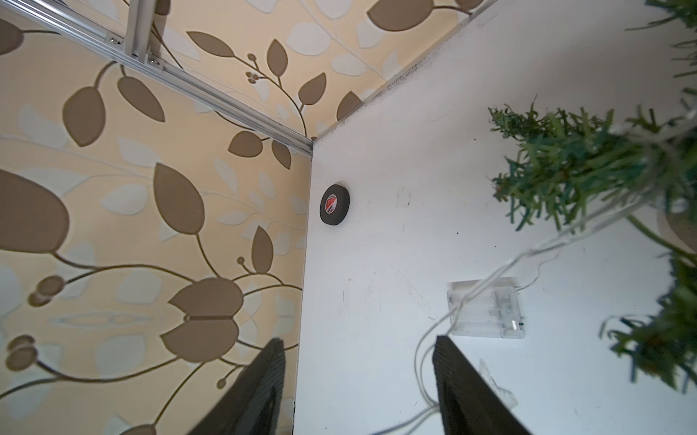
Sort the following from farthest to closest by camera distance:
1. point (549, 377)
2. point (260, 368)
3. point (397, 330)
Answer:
point (397, 330), point (549, 377), point (260, 368)

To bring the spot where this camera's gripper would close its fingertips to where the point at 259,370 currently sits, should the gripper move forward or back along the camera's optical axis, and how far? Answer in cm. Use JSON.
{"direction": "back", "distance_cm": 2.1}

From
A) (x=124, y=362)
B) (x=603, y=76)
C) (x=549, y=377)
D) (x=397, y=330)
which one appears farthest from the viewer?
(x=124, y=362)

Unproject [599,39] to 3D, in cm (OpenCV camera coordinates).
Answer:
(28.6, -18.9, 28.3)

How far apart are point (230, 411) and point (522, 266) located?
12.62 inches

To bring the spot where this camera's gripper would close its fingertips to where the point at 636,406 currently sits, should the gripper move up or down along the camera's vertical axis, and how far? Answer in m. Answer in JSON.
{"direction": "down", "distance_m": 0.102}

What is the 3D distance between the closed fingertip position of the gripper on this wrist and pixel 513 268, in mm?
273

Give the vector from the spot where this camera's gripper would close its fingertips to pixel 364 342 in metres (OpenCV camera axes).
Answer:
(0.018, 0.161, 0.334)

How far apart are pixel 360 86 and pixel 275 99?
0.22 m

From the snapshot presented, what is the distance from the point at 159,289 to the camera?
46.9cm

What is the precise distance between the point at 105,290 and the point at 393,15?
682mm

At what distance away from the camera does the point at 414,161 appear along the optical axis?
0.44 m

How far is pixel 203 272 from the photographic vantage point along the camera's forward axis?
52.6 cm

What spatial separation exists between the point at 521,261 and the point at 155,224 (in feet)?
2.06

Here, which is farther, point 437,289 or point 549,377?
point 437,289

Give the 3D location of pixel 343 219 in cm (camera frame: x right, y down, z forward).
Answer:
(-2.2, 1.4, 55.1)

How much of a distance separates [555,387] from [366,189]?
390 millimetres

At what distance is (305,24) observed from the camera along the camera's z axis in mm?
458

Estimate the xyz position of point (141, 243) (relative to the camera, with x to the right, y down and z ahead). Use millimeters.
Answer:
(-406, 55, 464)

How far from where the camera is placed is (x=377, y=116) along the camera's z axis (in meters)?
0.55

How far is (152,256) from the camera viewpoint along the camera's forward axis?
47.1cm

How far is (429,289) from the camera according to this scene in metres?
0.36

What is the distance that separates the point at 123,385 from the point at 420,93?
0.71 meters

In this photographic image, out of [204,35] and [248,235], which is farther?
[248,235]

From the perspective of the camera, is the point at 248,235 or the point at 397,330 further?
the point at 248,235

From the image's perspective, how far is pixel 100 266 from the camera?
0.42 metres

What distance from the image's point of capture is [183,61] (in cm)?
52.7
